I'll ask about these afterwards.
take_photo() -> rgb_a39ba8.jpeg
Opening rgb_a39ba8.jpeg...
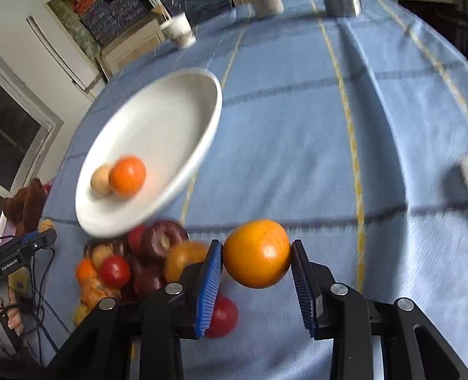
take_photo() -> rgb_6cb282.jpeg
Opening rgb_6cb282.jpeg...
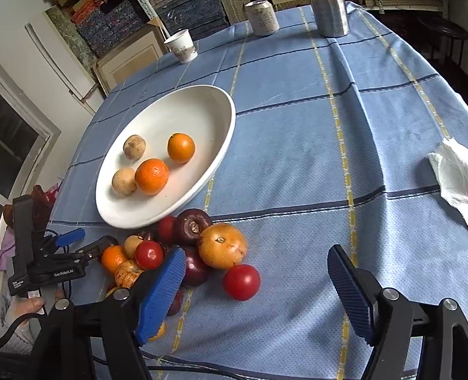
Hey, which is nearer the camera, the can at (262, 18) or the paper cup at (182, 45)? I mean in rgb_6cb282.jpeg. The can.
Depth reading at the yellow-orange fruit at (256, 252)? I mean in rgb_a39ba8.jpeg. Around 10.2 cm.
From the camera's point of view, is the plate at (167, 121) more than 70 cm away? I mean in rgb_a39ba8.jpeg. No.
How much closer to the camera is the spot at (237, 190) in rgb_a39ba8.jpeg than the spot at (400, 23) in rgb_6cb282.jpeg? 63.6 cm.
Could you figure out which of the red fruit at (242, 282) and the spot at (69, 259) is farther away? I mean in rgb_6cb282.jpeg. The spot at (69, 259).
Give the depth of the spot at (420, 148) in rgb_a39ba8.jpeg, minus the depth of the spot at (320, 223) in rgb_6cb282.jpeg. -5.8 cm.
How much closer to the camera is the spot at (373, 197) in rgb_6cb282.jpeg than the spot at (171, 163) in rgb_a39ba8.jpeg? 7.5 cm.
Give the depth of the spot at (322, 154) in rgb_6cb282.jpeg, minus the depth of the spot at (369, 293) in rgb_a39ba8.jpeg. 12.1 cm.
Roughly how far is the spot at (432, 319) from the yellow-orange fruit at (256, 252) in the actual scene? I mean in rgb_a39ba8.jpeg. Around 12.7 cm.
